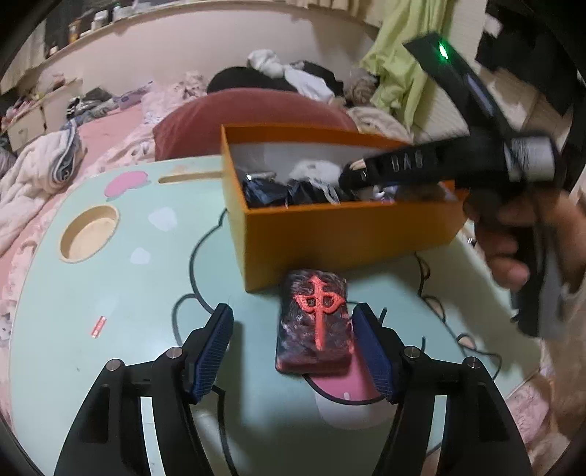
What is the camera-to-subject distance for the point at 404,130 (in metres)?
0.756

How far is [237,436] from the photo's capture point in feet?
0.301

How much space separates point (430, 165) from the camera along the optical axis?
0.090 m

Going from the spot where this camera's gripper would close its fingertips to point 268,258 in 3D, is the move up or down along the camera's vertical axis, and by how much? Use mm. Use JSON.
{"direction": "up", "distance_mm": 29}

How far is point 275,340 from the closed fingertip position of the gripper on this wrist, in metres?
0.027

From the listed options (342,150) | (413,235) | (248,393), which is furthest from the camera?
(342,150)

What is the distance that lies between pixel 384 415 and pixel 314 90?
1.055 m

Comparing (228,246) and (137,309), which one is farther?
(228,246)

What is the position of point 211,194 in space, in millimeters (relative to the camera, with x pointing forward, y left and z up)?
(222, 85, 58)

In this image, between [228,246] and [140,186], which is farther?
[140,186]

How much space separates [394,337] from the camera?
8.5 cm

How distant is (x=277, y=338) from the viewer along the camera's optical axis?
5.00 inches

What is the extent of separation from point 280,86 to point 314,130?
83.2 cm

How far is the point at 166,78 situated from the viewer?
85.1cm

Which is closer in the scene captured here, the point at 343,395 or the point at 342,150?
the point at 343,395

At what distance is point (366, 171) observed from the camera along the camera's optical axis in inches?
4.90

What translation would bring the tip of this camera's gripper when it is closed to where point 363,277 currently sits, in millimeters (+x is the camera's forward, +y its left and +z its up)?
(48, -59, 11)

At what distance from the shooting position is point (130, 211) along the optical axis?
0.194 m

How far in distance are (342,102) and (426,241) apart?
1126 millimetres

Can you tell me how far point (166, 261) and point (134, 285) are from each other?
34mm

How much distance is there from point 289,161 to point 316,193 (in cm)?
7.4

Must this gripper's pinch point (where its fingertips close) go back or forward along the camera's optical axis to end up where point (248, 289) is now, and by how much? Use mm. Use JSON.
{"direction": "forward", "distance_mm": 24}

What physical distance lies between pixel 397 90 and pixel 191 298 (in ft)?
3.453

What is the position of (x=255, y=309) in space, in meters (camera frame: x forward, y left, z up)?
(0.149, 0.025, -0.041)

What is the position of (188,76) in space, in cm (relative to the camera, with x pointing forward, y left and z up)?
(78.8, 51.9, 85.9)

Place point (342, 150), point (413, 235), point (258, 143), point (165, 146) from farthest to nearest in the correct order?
point (165, 146), point (342, 150), point (258, 143), point (413, 235)

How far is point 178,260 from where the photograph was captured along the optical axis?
0.542 feet
